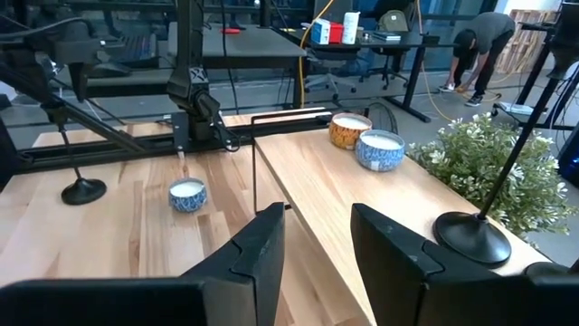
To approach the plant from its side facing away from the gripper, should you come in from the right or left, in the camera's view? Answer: Right
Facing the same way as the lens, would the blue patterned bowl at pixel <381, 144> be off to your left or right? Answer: Right
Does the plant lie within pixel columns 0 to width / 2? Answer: No
